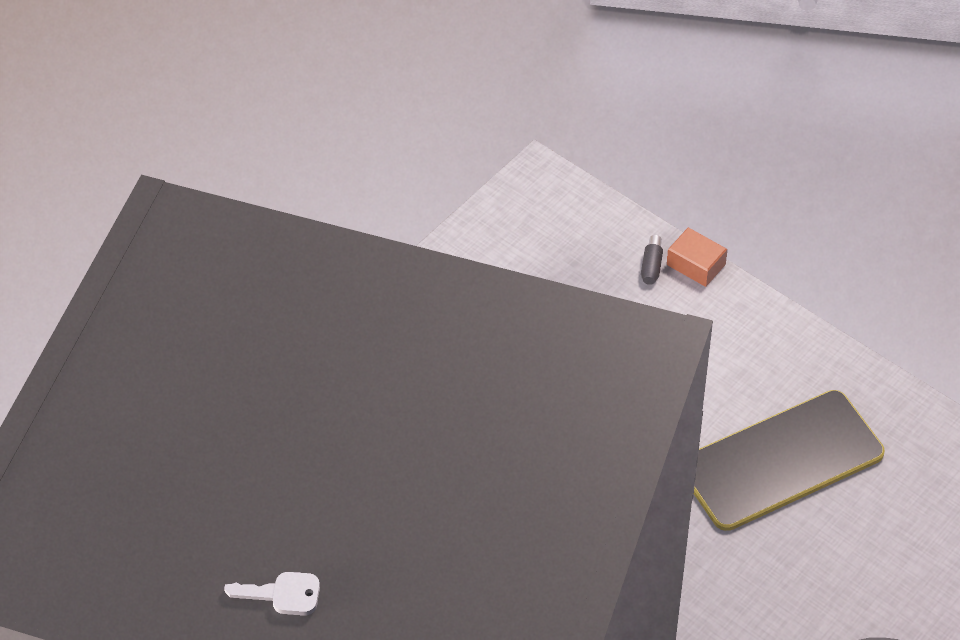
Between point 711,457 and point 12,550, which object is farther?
point 711,457

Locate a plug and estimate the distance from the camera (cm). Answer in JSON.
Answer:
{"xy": [652, 260], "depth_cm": 196.1}

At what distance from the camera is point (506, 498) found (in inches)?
43.32

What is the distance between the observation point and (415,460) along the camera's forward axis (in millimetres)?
1114

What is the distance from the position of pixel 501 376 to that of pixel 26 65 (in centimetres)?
225.3

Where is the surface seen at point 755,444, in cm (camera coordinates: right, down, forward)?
(22.5, 10.2, 185.4)

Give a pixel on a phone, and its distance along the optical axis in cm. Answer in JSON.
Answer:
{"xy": [783, 459], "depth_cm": 184.5}

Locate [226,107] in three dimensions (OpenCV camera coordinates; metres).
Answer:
(-0.359, -0.301, 3.207)

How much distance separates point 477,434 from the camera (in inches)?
44.22

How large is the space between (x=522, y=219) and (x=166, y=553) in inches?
38.10

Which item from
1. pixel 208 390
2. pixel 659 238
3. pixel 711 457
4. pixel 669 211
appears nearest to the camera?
pixel 208 390

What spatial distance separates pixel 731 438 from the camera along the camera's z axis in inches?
73.16

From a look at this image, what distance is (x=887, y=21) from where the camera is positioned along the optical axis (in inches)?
127.37

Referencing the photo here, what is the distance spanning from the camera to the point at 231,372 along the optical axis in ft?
3.766

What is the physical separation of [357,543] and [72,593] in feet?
0.448

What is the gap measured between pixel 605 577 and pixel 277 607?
15.5cm

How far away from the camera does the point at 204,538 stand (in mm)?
1089

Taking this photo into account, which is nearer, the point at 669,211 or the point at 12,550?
the point at 12,550

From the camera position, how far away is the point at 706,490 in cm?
182.8
